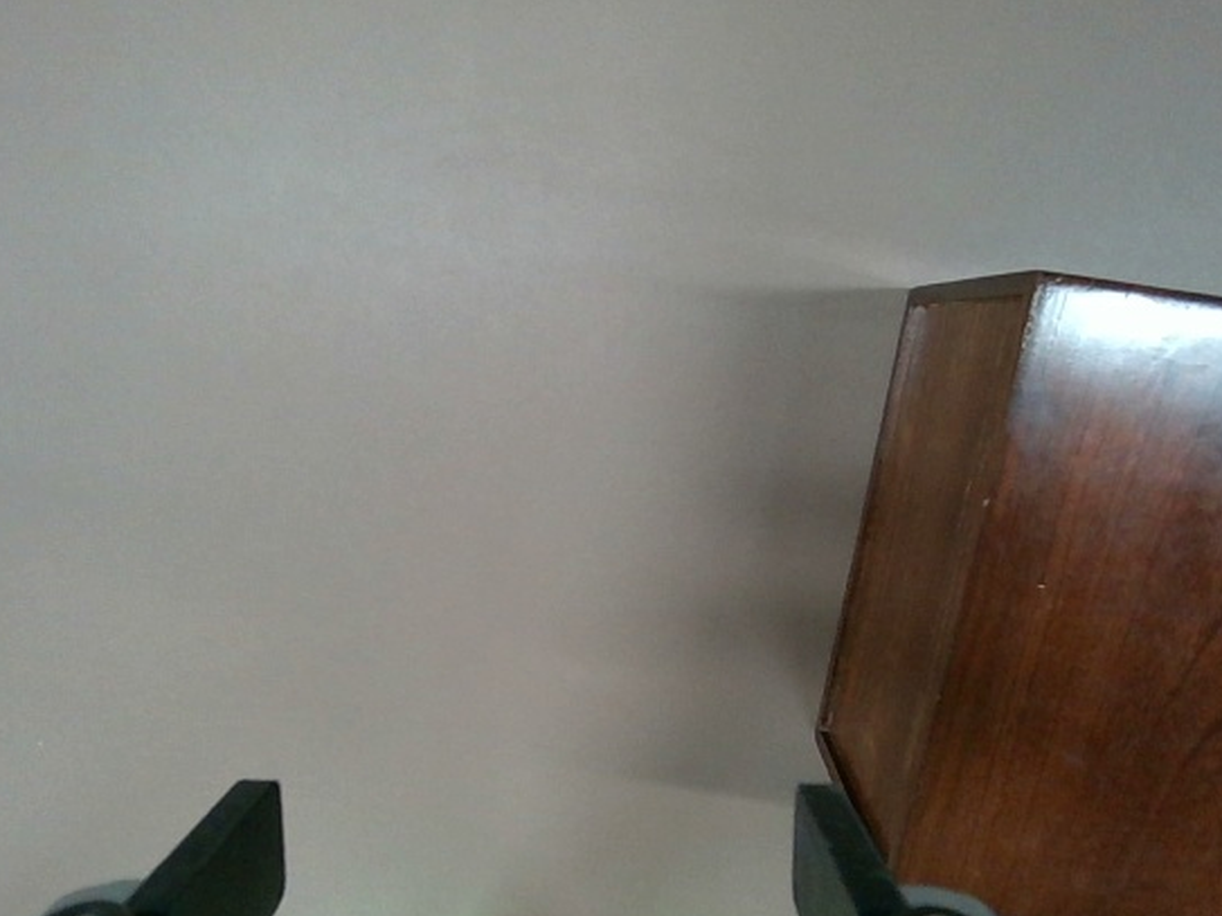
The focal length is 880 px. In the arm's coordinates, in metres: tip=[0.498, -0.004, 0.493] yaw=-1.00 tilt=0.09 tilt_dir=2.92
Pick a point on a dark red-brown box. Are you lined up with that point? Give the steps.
Dark red-brown box: at (1083, 674)
Where the gripper would land: (623, 481)
Error right in the picture ≈ 0.243 m
Error up in the picture ≈ -0.074 m
Picture right, in the arm's axes = (cos(yaw), sin(yaw)) = (cos(-1.00), sin(-1.00)) = (0.540, -0.841)
Picture up, in the arm's axes = (-sin(yaw), cos(yaw)) = (0.841, 0.540)
Move = error right × picture right + error up × picture up = 0.243 × (0.540, -0.841) + (-0.074) × (0.841, 0.540) = (0.069, -0.244) m
New position = tip + move = (0.498, -0.004) + (0.069, -0.244) = (0.567, -0.248) m
Distance to move = √(0.069² + (-0.244)²) = 0.254 m
Lined up (within 0.02 m)? 0.254 ≥ 0.02, so no
